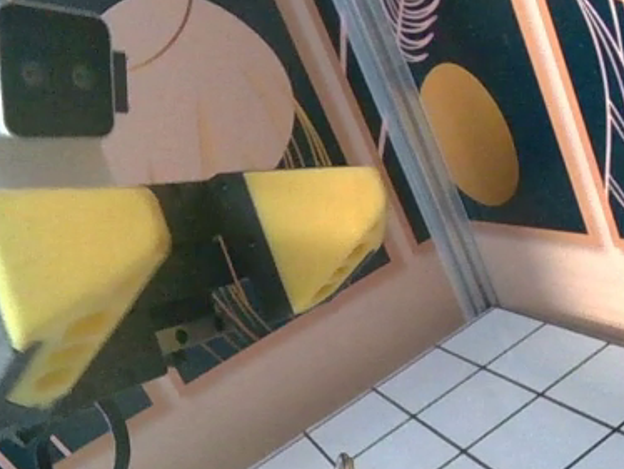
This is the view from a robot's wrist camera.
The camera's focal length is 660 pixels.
the surface at [189, 12] distance from the surface at [29, 79]: 57.8 cm
the surface at [593, 85] distance from the surface at [479, 176]: 23.4 cm
the surface at [0, 139] distance from the surface at [516, 322]: 69.2 cm
depth of the surface at [593, 85]: 56.9 cm
the surface at [189, 12] depth: 75.9 cm
nearest pick (the surface at [0, 139], the surface at [479, 176]): the surface at [0, 139]
the surface at [516, 322] vs the surface at [29, 79] nearer camera: the surface at [29, 79]
